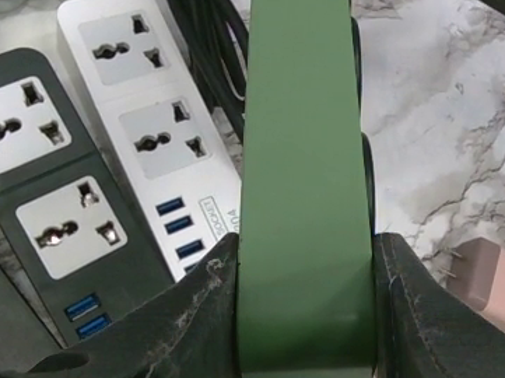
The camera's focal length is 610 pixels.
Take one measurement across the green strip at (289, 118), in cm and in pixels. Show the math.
Real span: about 2.7 cm
Endpoints: (246, 118), (358, 118)
Span in the image = 358 - 246 = 112 px
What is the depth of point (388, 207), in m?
0.359
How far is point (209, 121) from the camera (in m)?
0.297
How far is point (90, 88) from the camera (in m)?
0.280
